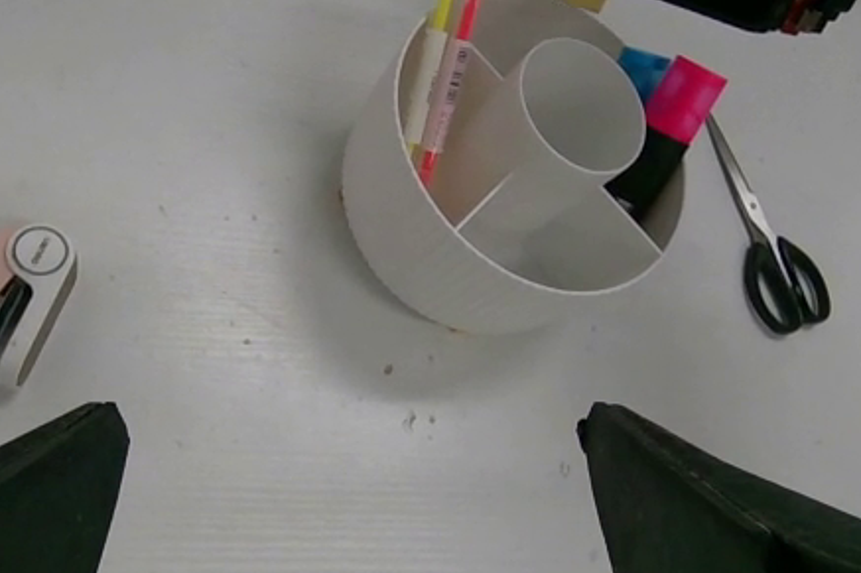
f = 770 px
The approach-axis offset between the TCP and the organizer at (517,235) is 7 inches.
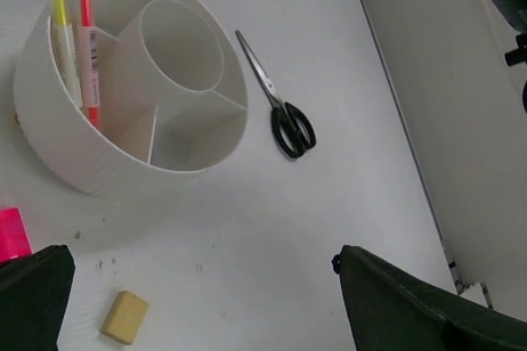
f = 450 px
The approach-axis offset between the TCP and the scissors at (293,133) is 12 inches.
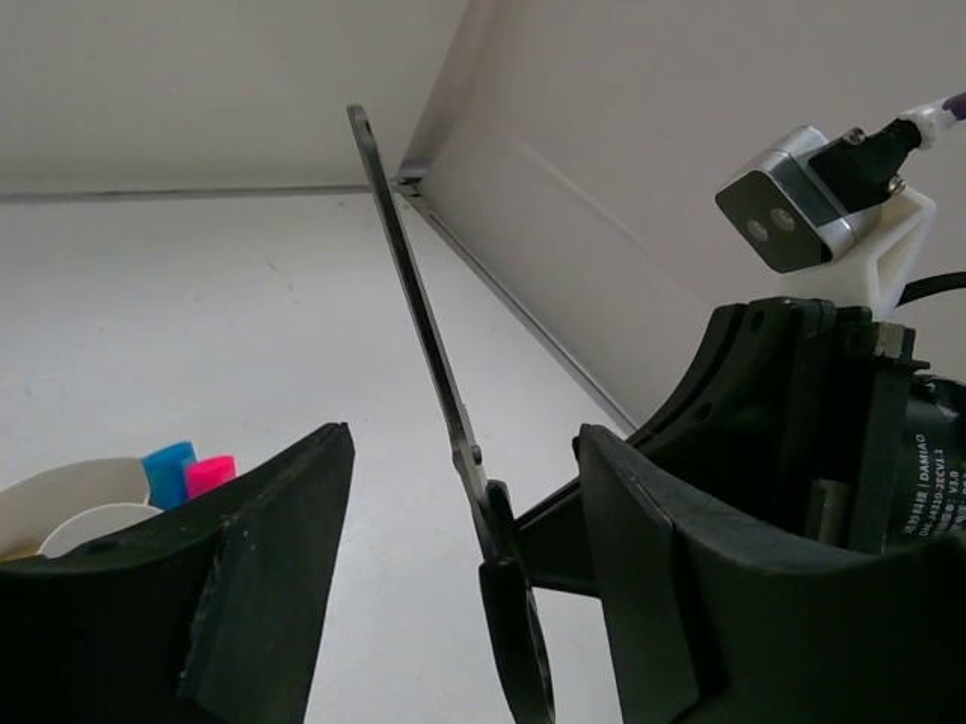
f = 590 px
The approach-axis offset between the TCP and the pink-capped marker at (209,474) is 3 inches.
